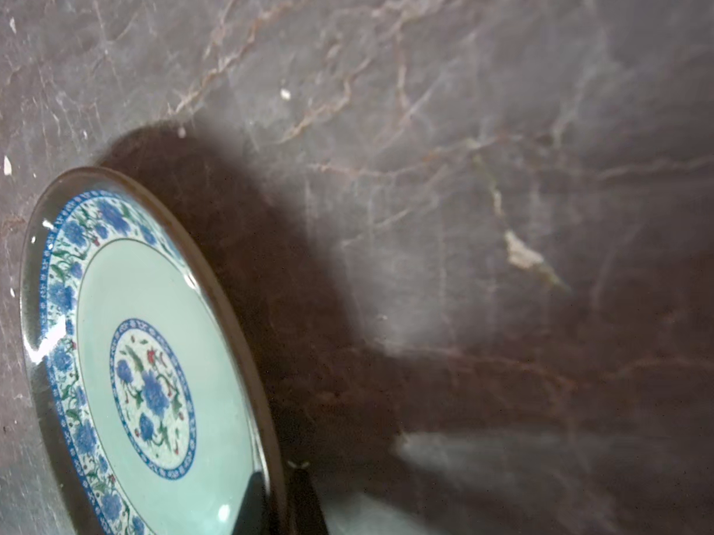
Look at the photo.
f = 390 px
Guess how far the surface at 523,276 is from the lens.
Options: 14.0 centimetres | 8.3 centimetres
8.3 centimetres
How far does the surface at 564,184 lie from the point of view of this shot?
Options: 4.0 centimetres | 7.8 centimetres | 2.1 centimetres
7.8 centimetres
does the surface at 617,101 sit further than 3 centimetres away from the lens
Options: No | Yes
Yes
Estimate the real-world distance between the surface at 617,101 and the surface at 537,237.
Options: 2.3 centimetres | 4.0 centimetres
2.3 centimetres
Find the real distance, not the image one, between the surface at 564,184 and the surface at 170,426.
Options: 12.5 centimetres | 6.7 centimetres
12.5 centimetres
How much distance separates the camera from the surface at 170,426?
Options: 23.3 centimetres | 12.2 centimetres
12.2 centimetres
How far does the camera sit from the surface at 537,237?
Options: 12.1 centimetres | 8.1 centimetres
8.1 centimetres
